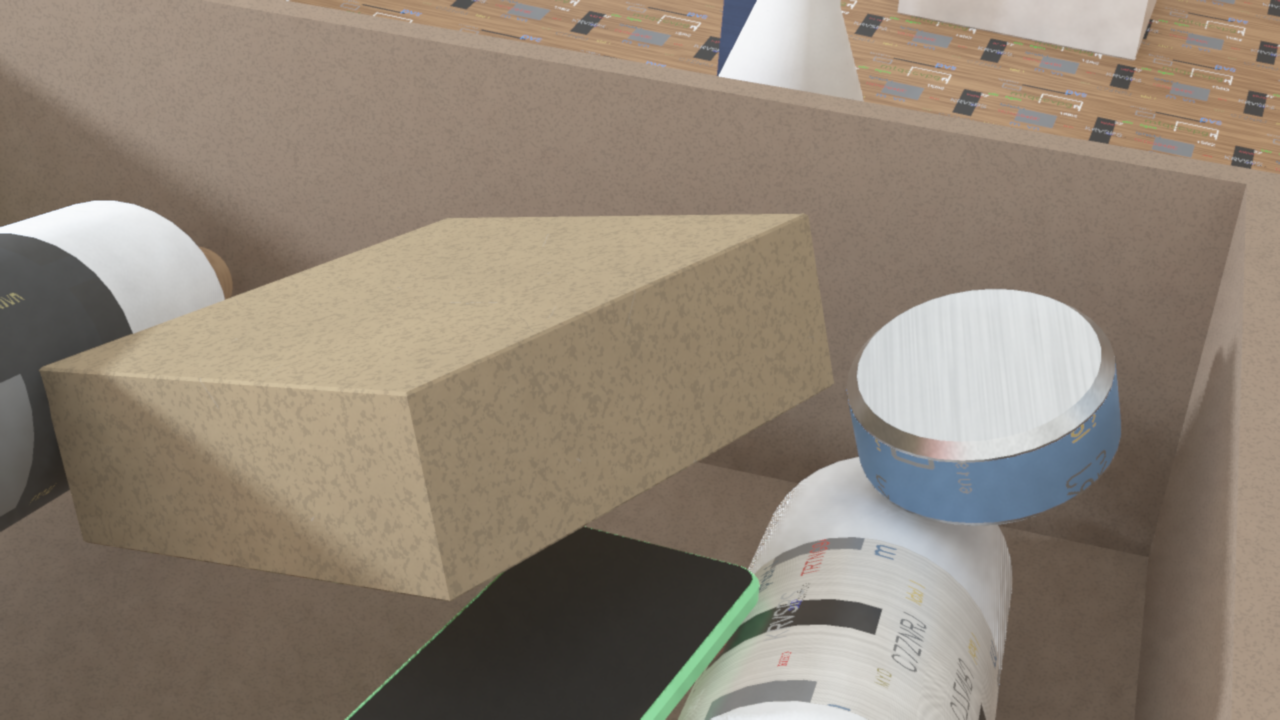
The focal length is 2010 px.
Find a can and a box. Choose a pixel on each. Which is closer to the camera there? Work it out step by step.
Can: pixel (985, 407), depth ≈ 62.1 cm
Box: pixel (442, 395), depth ≈ 49.5 cm
Depths: 49.5 < 62.1
Answer: box
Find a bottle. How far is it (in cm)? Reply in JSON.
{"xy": [864, 614], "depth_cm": 56.3}
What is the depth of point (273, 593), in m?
0.74
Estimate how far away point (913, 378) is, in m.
0.64
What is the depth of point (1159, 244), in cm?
71.9
